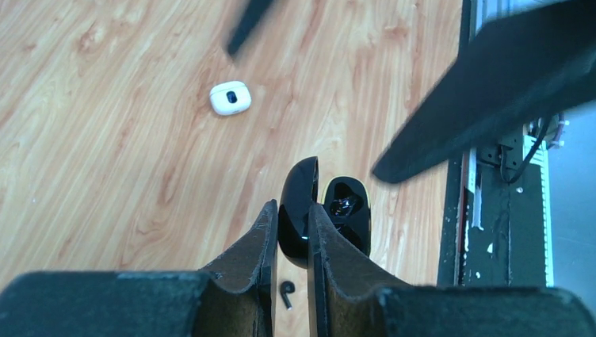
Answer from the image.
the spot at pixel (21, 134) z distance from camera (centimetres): 42.3
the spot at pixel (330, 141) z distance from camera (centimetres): 48.7
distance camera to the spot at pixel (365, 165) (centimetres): 48.2
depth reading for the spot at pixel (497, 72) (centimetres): 10.5
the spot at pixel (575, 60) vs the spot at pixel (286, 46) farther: spot at pixel (286, 46)
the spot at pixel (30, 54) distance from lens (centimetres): 46.5
